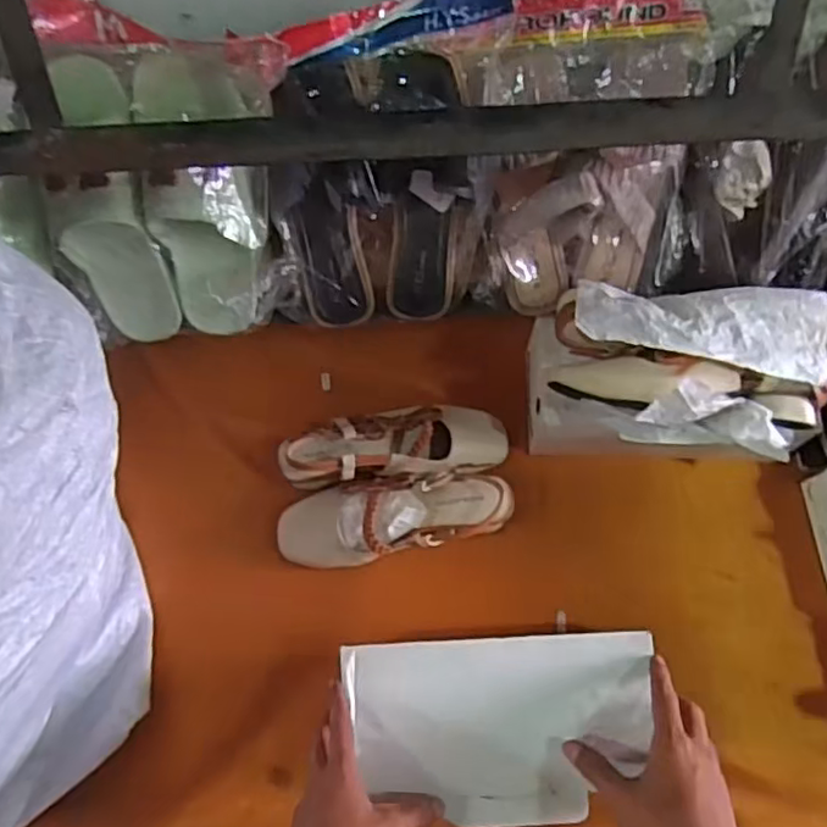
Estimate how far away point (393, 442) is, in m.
0.70
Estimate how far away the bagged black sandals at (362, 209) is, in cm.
64.3
